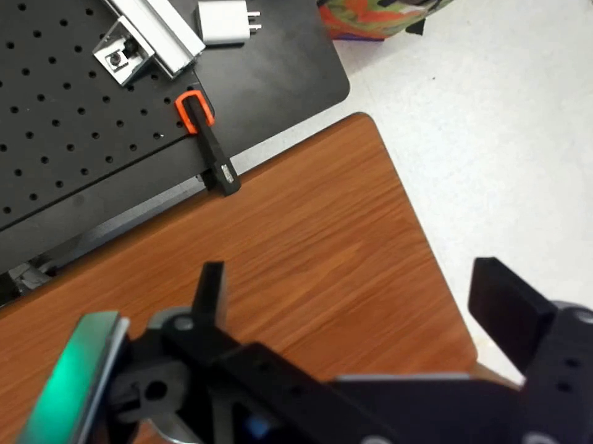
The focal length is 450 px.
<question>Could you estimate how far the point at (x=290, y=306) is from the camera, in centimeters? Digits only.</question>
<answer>48.4</answer>
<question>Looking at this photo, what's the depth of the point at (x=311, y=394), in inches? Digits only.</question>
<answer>3.2</answer>
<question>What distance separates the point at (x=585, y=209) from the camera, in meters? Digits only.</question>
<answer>1.558</answer>
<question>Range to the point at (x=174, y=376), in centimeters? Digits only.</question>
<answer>10.3</answer>
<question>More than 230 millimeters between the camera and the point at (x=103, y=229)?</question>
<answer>Yep.</answer>
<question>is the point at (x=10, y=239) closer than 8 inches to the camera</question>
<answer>Nope.</answer>
